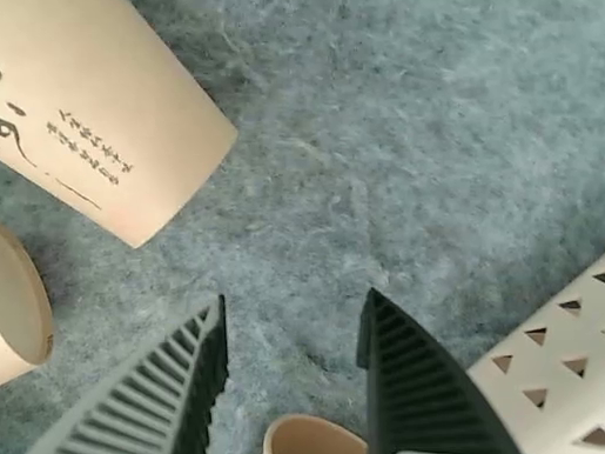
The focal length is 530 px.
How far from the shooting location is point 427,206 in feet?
0.68

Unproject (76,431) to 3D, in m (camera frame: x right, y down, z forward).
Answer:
(-0.037, 0.034, 0.085)

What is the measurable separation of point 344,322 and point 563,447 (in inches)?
3.44

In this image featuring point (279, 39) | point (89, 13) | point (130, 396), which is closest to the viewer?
point (130, 396)

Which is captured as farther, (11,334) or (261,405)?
(261,405)

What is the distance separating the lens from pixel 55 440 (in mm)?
83

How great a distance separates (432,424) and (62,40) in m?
0.12

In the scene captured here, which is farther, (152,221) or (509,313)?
(509,313)

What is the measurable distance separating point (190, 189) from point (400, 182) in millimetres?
89

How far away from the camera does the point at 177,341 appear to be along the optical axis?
0.11 metres

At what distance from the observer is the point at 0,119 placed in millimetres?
135

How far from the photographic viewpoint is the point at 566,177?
211mm

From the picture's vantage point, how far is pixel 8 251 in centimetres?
18.0

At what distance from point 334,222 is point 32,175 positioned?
106mm

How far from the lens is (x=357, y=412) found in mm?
216

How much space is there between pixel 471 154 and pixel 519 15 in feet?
0.17

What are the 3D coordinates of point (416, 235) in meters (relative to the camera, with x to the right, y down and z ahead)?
(0.045, 0.004, 0.209)

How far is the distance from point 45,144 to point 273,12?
3.84 inches

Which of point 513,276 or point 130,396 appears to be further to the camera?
point 513,276

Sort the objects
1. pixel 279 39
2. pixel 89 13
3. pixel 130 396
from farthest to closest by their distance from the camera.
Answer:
pixel 279 39 > pixel 89 13 > pixel 130 396

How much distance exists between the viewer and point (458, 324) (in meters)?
0.21

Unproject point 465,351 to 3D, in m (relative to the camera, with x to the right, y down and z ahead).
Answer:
(0.066, 0.050, 0.216)

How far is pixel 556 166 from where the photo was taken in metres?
0.21
